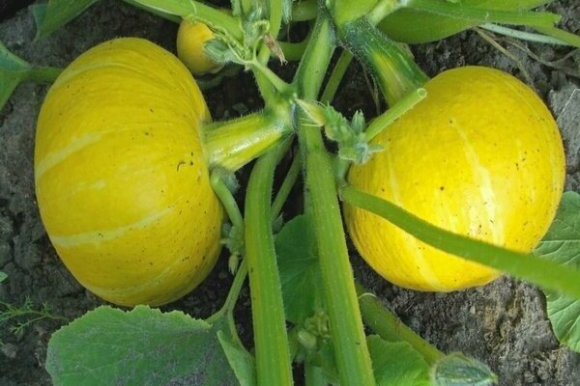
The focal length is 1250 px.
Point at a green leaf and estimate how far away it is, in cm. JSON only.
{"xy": [299, 269], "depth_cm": 113.4}
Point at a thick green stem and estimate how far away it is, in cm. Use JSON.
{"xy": [392, 325], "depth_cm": 110.0}
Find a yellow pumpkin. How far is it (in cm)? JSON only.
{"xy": [128, 175], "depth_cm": 103.3}
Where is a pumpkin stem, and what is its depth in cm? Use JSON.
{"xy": [246, 137], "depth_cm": 109.7}
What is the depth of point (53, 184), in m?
1.055
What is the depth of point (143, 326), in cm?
101.0
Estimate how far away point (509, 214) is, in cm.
103.1
